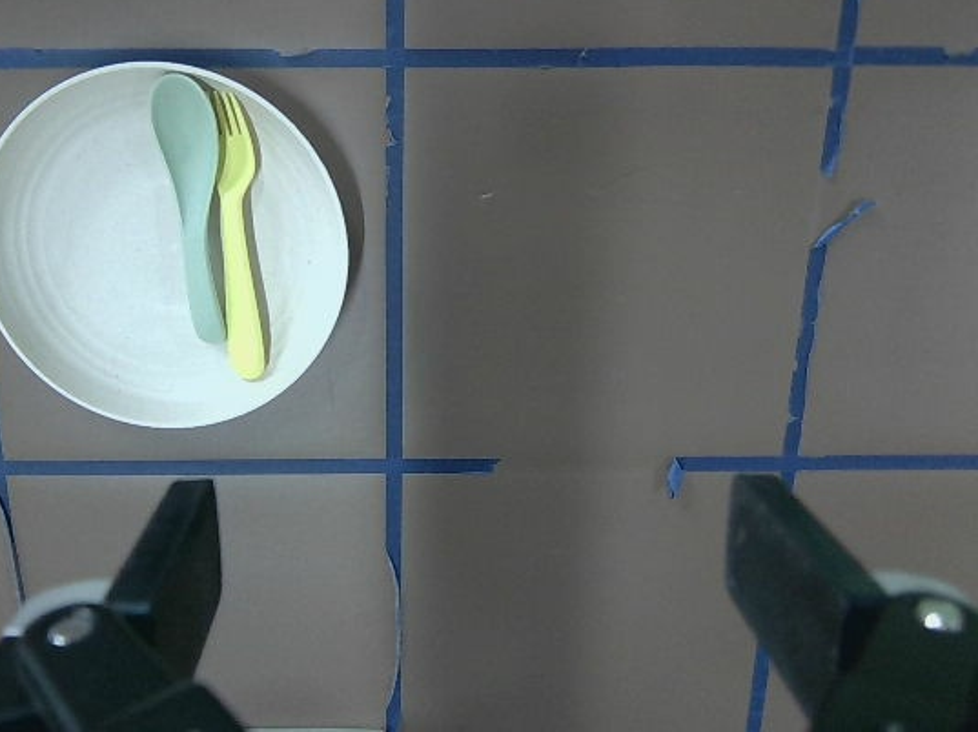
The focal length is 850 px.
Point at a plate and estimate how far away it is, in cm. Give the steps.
Position in the image: (77, 221)
Edge pixels: (161, 62), (161, 427)
Apparent size = 427 − 62 = 365 px
Real size ≈ 19.8 cm
Depth = focal length × real size / apparent size = 850 × 19.8 / 365 = 46.1 cm
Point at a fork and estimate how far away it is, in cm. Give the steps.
Position in the image: (239, 159)
Edge pixels: (232, 92), (246, 380)
Apparent size = √((246 − 232)² + (380 − 92)²) = 288 px
Real size ≈ 15.6 cm
Depth = focal length × real size / apparent size = 850 × 15.6 / 288 = 46.0 cm
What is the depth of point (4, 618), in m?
0.538
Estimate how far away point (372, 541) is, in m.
0.526
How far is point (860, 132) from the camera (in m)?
0.462
